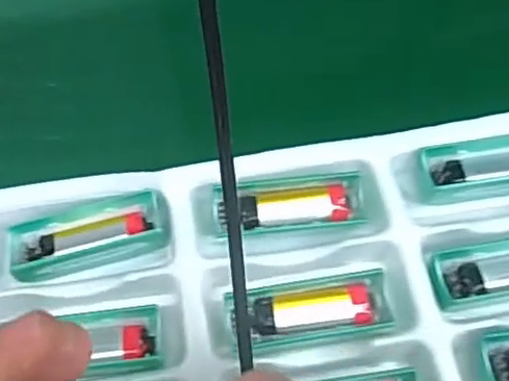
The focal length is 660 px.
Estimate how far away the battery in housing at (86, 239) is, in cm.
35.0
